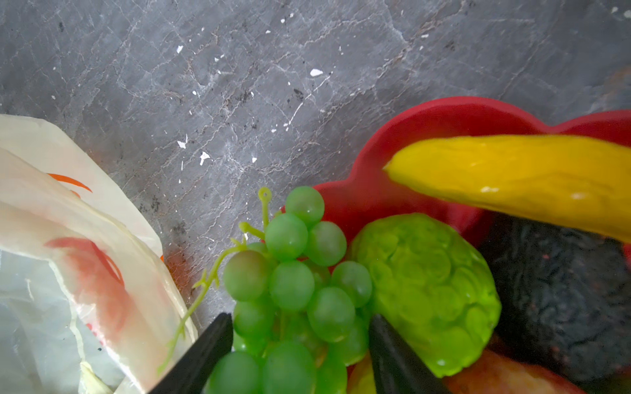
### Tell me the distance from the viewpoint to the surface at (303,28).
Around 7 inches.

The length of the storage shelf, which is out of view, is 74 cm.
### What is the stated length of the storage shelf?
74 cm.

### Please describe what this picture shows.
The picture shows a bunch of grapes between two dark gripper fingers, beside a container of assorted fruit and a pale plastic bag on a marbled surface.

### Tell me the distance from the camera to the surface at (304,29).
It's about 7 inches away.

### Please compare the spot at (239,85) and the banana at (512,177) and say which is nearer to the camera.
The banana is closer.

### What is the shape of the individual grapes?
Round, approximately spherical.

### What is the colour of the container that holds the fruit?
The container is red.

